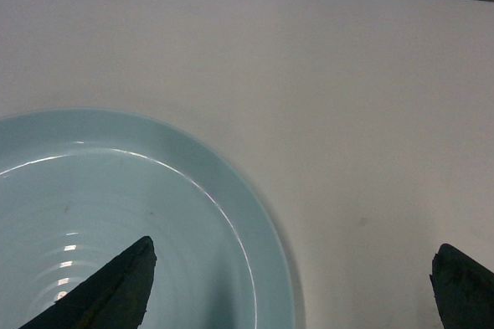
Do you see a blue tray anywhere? Yes
